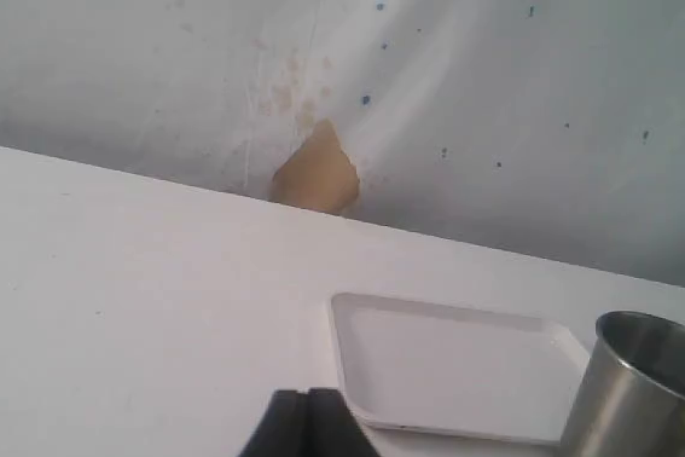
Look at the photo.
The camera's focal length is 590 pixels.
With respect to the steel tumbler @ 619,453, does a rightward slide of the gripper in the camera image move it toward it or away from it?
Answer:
toward it
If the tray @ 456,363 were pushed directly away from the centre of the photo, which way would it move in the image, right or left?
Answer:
right
